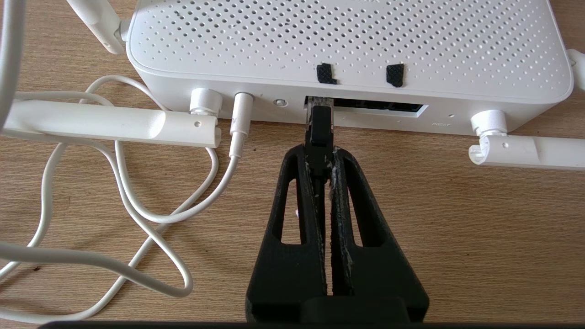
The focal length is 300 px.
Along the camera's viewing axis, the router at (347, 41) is 0.131 metres out.
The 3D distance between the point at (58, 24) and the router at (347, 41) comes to 0.160 metres.
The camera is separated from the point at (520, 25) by 0.138 metres.
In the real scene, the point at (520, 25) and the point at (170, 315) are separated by 0.203 metres, point to point.
